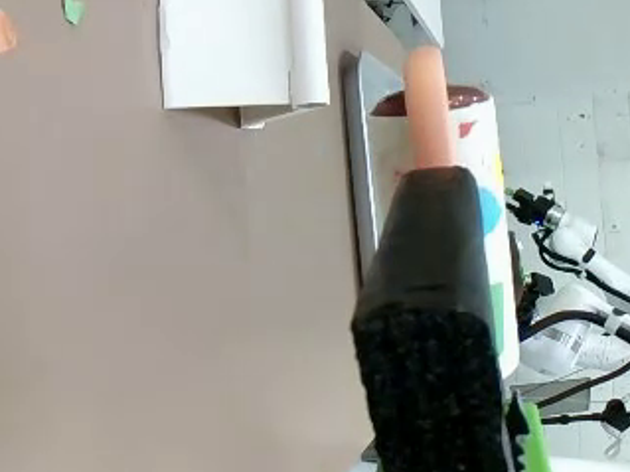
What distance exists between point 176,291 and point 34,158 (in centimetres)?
15.2

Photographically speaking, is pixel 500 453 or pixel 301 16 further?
pixel 301 16

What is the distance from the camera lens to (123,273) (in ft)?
1.322

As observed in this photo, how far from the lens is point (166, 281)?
44.6 cm

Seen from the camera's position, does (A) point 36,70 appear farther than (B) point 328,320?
No

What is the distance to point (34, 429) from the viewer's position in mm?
315

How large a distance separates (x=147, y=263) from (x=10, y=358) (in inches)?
5.21

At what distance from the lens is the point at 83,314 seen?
362mm

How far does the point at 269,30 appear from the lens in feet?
1.560

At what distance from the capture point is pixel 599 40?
13.540ft

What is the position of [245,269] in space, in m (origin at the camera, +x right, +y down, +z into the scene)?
(-0.055, 0.026, 0.563)

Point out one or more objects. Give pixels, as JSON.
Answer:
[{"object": "pink roller handle", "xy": [425, 103]}]

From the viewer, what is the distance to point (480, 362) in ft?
0.286

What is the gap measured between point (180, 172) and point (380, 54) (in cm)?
68.5

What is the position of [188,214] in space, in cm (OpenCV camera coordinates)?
(-8.6, -1.5, 48.1)

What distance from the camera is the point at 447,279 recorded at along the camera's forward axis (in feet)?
0.305

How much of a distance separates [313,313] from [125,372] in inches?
12.90

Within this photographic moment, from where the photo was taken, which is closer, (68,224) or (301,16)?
(68,224)
